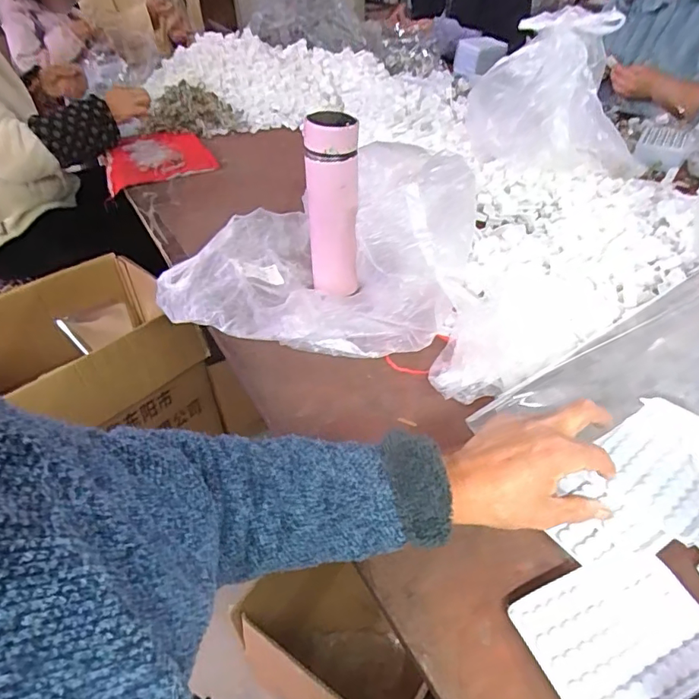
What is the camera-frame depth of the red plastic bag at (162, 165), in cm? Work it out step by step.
Opposite edges: (107, 184), (214, 156)
True size parallel to the image plane ~ 24.8 cm
Size in pixels = sqrt((214 - 107)**2 + (184 - 156)**2) = 111 px
Focal length ~ 510 px
Distance from the camera = focal length * true size / size in pixels = 510 * 24.8 / 111 = 113.9 cm
